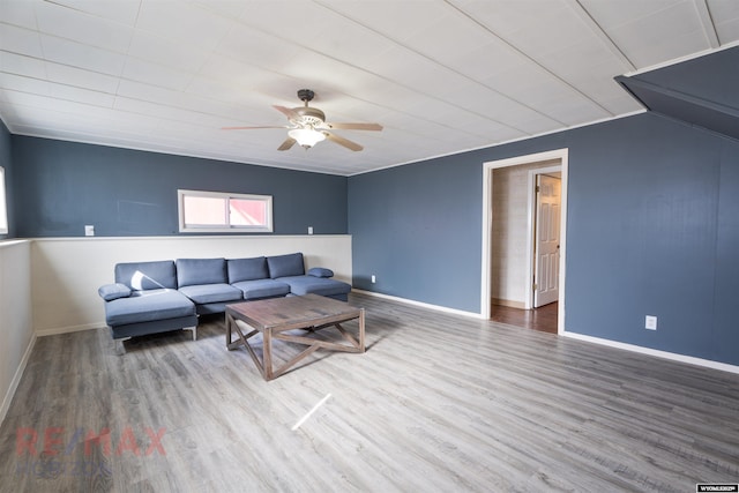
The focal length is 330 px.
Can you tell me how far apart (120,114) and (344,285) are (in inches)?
129

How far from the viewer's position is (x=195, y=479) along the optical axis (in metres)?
1.63

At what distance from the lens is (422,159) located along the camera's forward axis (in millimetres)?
5277

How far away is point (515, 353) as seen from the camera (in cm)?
329

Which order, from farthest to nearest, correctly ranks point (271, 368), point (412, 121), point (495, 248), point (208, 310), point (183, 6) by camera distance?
point (495, 248), point (208, 310), point (412, 121), point (271, 368), point (183, 6)

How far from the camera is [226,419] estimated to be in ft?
7.06

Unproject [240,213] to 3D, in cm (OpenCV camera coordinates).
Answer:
(-212, -55, 545)

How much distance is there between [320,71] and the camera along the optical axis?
2.36m

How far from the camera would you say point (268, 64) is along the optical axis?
226 centimetres

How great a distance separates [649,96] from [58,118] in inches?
212

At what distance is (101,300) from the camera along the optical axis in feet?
13.8

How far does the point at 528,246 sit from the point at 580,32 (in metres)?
3.74

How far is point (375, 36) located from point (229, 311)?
109 inches

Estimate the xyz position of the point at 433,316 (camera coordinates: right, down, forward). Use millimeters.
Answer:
(916, 1007, 4719)

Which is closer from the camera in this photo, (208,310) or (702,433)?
(702,433)

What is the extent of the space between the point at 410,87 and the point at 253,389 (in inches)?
105

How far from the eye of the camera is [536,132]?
3832 millimetres

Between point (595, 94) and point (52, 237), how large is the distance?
5.95m

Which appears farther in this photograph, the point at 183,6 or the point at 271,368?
the point at 271,368

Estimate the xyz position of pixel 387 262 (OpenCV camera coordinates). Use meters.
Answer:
(0.32, 0.29, 5.97)

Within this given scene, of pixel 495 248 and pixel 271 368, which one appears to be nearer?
pixel 271 368

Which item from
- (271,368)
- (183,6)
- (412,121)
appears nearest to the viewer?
(183,6)

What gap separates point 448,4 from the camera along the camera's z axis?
66.2 inches
